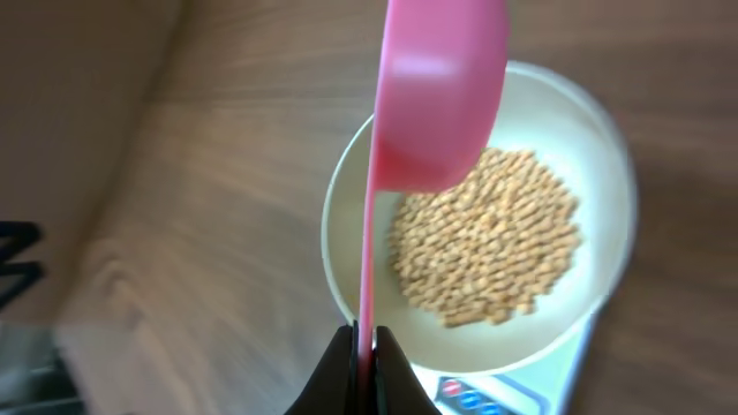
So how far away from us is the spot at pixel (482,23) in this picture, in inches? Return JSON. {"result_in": 4}
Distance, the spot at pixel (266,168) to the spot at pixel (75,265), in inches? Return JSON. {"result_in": 23}
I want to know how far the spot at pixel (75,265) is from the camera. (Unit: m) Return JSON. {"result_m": 0.77}
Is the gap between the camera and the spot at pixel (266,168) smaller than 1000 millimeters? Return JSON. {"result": true}
